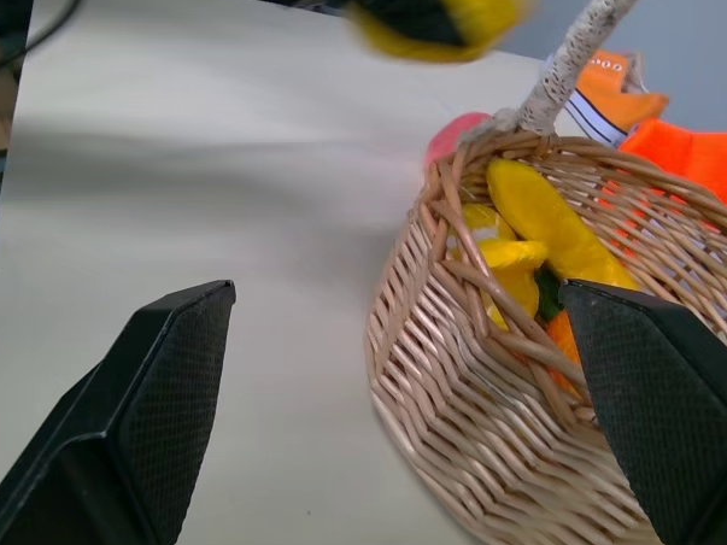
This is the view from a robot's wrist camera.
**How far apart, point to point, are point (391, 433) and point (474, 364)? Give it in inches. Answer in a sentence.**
A string stretched from point (391, 433) to point (474, 364) would measure 2.8 inches.

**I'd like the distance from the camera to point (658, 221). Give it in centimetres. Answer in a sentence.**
In this image, the depth of point (658, 221) is roughly 26.8 centimetres.

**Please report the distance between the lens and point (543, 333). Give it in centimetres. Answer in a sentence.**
The estimated depth of point (543, 333) from the camera is 14.2 centimetres.

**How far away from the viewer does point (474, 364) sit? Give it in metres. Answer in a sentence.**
The camera is separated from point (474, 364) by 0.158 metres.

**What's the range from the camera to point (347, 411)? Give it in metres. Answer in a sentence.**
Point (347, 411) lies at roughly 0.218 metres from the camera.

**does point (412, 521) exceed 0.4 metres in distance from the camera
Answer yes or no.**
No

